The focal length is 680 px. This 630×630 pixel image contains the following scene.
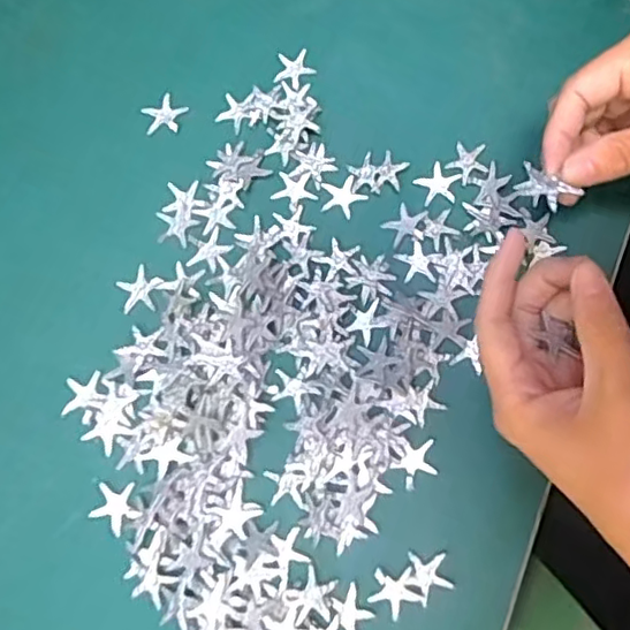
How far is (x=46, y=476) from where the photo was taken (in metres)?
0.377

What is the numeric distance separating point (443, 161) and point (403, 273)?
6.5 centimetres

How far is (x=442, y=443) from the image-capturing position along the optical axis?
0.339 m

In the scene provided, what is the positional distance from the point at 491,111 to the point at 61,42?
0.821 ft

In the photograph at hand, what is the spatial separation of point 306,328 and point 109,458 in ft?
0.368

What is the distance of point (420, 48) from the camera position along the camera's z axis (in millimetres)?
368

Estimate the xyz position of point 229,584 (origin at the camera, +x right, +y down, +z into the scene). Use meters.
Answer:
(-0.033, 0.119, 0.346)

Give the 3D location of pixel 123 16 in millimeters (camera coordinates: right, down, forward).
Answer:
(-107, -176, 406)

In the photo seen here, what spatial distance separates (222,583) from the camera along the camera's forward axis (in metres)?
0.346

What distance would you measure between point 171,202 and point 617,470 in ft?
0.856

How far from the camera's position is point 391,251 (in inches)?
13.91

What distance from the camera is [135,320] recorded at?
376mm

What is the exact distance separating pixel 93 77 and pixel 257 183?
117 mm

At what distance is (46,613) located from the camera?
368 millimetres

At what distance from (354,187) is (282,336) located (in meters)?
0.086

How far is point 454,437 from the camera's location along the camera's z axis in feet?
1.109

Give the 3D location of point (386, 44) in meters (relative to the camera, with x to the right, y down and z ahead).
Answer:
(0.042, -0.156, 0.372)

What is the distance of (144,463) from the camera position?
1.176 feet
